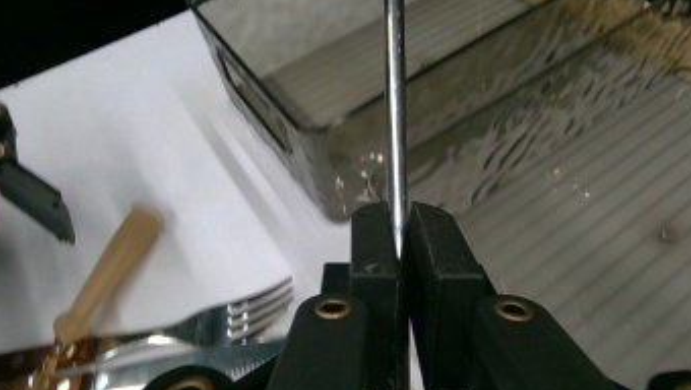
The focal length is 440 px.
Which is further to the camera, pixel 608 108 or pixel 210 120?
pixel 210 120

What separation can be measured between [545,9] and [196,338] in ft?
0.801

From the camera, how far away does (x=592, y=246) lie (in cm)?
22.3

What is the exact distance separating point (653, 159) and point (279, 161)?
0.223 meters

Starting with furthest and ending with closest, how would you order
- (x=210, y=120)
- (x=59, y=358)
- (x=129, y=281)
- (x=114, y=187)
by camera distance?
(x=210, y=120)
(x=114, y=187)
(x=129, y=281)
(x=59, y=358)

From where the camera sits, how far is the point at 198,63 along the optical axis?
36.4 cm

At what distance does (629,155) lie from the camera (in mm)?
254

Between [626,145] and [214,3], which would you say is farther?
[214,3]

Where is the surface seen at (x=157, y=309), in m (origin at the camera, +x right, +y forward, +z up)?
(-0.100, 0.235, -0.061)

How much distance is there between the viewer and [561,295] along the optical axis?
8.28 inches

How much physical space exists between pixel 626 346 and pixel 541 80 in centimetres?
12.5

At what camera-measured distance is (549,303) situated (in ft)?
0.684

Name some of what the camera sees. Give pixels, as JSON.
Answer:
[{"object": "thin metal chopstick", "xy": [391, 84]}]

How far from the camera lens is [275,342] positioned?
8.34 inches

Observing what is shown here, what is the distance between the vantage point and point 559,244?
22.7 centimetres

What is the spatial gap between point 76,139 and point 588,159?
0.347m

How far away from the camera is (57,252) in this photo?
0.267m

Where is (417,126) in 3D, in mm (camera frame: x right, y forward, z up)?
(37, 230, 35)
